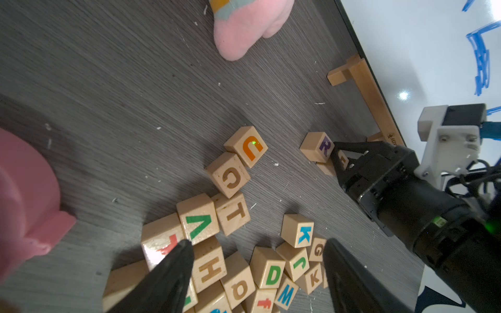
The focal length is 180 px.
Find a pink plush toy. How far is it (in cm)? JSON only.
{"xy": [246, 20], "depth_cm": 14.0}
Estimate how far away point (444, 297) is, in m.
0.548
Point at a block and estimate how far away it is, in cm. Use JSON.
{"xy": [232, 212], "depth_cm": 16.6}
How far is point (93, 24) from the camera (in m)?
0.132
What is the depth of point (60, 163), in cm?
12.6
